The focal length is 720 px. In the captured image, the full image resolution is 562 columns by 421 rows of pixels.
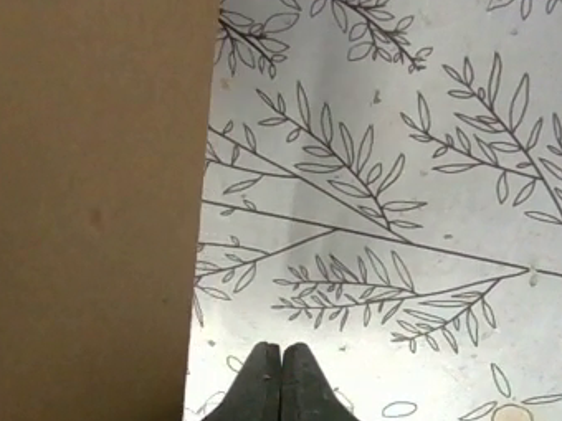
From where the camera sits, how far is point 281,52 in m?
0.139

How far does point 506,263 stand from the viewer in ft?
0.476

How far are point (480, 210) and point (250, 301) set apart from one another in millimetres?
54

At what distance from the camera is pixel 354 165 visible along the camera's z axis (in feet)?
0.473

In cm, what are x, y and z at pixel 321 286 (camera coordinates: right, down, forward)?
(0.9, 1.7, 15.7)

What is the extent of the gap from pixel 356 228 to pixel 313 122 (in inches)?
0.94

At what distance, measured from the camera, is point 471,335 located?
6.03 inches

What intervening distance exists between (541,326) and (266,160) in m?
0.067

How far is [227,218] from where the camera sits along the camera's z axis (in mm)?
155

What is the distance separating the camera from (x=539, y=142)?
13.4 centimetres

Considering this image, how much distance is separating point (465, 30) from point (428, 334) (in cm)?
6.4

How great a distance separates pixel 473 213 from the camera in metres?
0.142

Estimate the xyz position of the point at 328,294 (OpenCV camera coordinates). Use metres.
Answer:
(0.010, 0.019, 0.157)

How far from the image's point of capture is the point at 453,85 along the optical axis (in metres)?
0.134

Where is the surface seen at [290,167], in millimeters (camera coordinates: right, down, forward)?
(2, -9, 147)

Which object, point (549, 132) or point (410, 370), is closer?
point (549, 132)

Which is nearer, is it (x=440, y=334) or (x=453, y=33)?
(x=453, y=33)

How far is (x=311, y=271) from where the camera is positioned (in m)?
0.156

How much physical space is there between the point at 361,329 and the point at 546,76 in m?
0.065

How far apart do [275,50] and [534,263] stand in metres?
0.067
